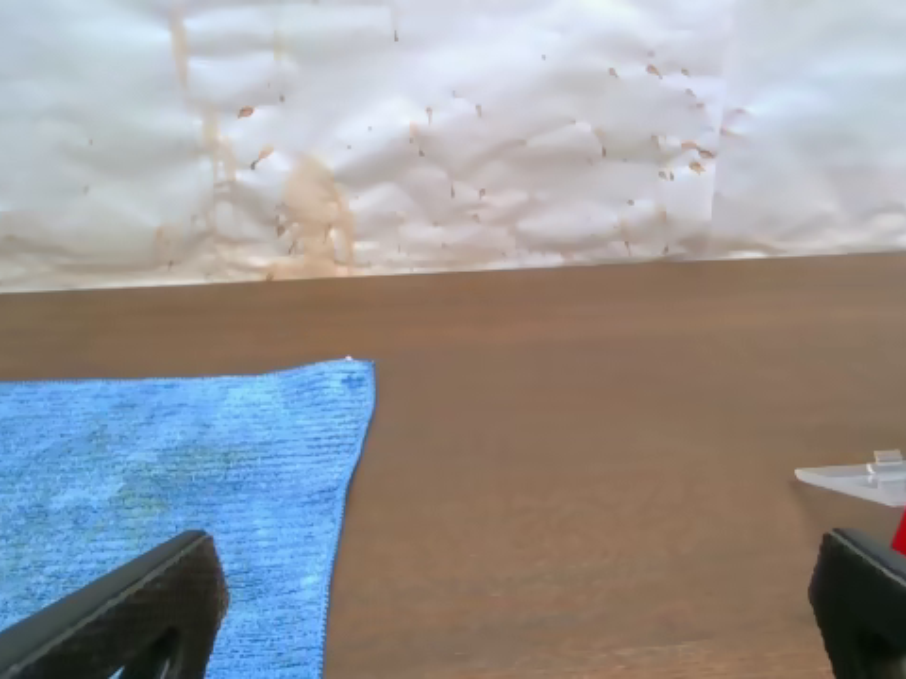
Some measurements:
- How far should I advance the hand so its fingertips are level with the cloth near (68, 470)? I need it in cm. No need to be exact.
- 20 cm.
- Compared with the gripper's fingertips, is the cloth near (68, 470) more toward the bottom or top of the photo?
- Top.
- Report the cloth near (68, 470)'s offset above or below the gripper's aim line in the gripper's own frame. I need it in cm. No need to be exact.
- 16 cm down.
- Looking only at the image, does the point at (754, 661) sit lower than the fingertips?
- Yes.
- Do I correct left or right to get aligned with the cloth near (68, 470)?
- Left.
